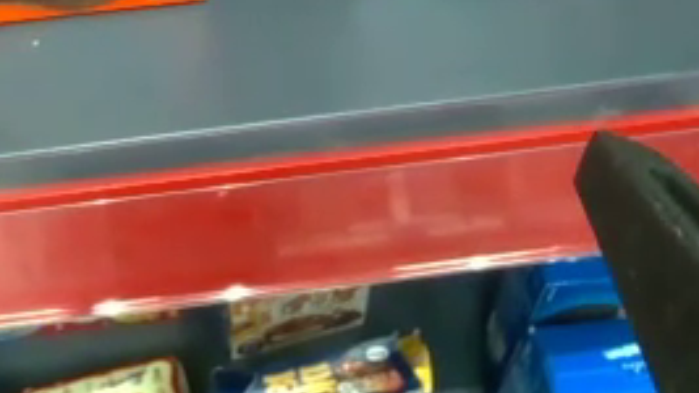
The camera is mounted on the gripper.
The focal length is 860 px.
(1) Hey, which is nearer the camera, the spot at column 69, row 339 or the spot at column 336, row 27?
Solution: The spot at column 336, row 27.
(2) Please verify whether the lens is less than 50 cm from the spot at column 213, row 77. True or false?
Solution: True.
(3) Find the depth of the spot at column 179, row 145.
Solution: 22.0 cm.
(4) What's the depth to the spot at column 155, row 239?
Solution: 22.1 cm.
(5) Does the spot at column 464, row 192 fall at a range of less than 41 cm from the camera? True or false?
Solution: True.
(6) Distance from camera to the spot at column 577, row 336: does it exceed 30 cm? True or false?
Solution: True.
